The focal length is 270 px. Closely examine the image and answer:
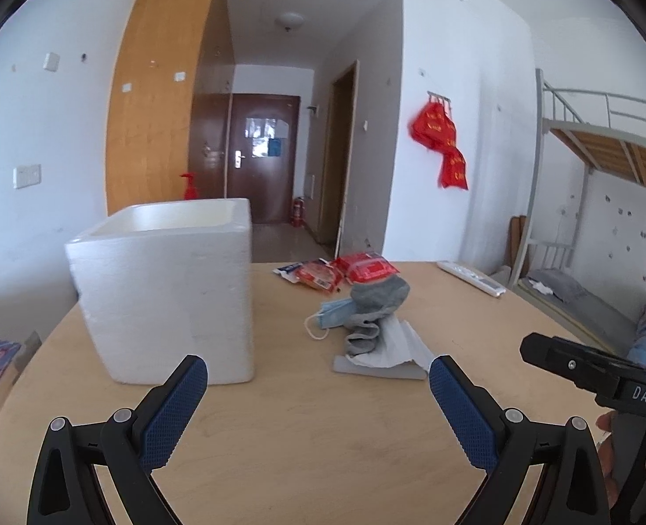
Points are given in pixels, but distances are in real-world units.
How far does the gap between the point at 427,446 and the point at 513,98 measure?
2.690m

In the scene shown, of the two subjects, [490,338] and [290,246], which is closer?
[490,338]

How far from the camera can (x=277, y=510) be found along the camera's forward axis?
12.9cm

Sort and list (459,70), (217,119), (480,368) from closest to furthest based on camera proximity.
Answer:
(480,368) < (459,70) < (217,119)

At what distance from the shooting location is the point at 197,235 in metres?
0.186

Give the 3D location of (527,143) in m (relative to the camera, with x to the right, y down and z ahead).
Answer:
(1.899, -1.142, 1.804)

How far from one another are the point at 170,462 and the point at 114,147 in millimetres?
1782

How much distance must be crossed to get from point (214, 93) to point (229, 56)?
102.2 centimetres

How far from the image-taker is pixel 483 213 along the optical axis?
6.319 feet

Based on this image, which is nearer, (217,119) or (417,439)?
(417,439)

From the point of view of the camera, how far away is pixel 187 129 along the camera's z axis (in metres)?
1.303

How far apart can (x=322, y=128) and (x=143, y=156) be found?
2.350 m

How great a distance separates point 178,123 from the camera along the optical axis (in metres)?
1.274

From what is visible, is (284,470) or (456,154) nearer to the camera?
(284,470)

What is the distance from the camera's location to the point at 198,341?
0.711 feet

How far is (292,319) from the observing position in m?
0.378

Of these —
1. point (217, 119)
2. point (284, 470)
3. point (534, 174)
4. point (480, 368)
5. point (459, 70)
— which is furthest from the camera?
point (217, 119)

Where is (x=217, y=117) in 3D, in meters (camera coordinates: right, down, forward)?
(-1.068, -1.507, 2.338)

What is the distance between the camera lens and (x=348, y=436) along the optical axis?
20.1cm

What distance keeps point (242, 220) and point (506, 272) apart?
2.483m

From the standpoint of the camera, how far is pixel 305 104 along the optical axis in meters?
3.620

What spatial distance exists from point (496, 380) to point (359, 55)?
2662 millimetres

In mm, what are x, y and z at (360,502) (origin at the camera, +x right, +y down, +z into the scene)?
(29, 176, 140)
